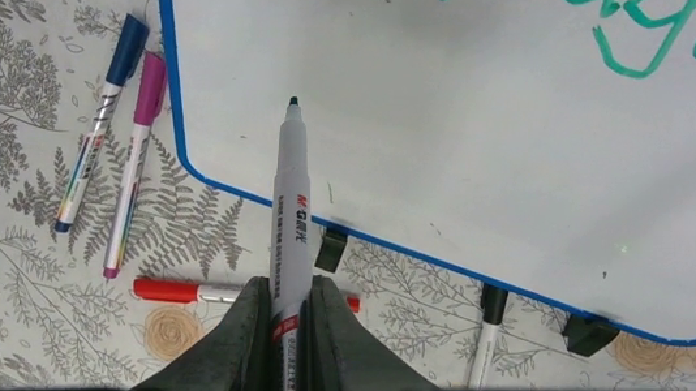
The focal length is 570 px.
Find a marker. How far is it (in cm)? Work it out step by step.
Position in the image: (132, 35)
Edges: (61, 233), (139, 20)
Apparent size = sqrt((139 - 61)^2 + (233 - 20)^2) = 227 px
Physical size ≈ 14.1 cm
Distance = focal length * physical size / apparent size = 570 * 14.1 / 227 = 35.4 cm
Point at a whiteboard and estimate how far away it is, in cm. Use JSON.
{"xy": [574, 142], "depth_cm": 21.5}
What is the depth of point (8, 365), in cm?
38.9
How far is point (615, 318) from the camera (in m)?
0.300
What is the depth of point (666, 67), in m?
0.177
